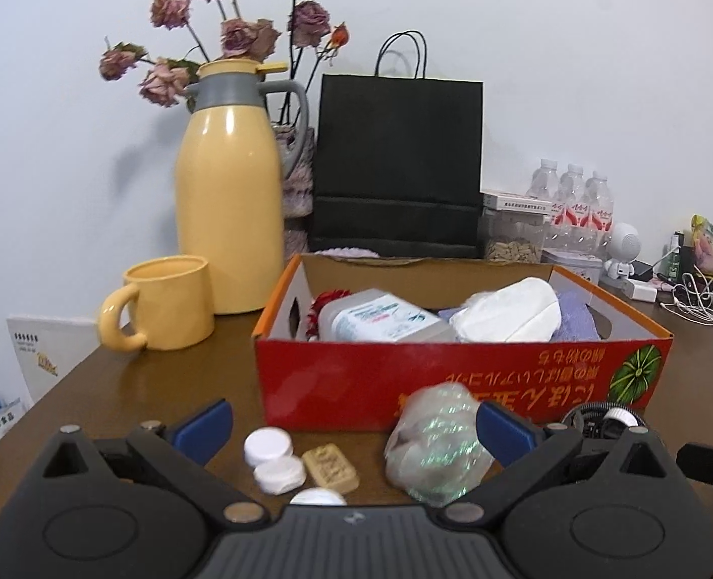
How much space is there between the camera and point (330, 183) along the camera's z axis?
1.818ft

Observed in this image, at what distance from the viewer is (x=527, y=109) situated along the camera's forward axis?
0.599m

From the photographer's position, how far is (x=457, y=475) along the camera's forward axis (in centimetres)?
16.6

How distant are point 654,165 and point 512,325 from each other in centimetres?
69.5

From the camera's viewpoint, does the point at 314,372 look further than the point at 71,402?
No

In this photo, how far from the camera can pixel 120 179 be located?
2.127 feet

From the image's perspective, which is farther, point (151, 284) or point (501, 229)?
point (501, 229)

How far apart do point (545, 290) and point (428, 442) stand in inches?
8.76

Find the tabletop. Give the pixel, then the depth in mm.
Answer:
[153,383], 281 mm

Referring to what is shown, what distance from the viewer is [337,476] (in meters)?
0.187

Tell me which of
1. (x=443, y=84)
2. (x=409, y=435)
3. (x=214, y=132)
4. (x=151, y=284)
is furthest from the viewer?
(x=443, y=84)

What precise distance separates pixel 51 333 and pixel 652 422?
1189 mm

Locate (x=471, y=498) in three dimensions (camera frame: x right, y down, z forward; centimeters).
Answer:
(2.2, 4.0, 6.2)

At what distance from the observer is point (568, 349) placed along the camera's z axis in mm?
219

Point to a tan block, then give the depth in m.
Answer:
[330,468], 0.192 m

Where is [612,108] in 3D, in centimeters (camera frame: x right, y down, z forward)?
(53.0, -39.0, 58.0)

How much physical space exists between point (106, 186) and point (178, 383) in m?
0.612

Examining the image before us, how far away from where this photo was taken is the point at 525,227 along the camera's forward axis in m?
0.541

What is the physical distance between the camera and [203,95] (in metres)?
0.379
